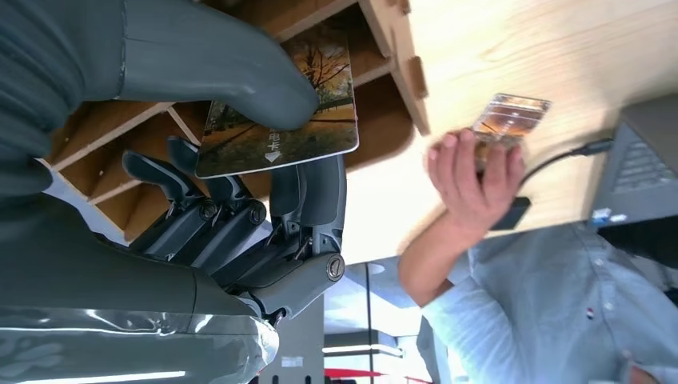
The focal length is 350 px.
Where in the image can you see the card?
[305,142]

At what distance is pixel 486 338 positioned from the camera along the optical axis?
0.494m

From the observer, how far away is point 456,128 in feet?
1.069

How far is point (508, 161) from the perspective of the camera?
0.325 metres

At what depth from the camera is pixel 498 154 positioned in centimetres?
32.3

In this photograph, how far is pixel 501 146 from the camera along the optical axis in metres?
0.328

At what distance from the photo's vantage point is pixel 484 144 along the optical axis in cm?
33.9

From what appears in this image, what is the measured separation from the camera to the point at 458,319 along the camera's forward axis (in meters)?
0.502
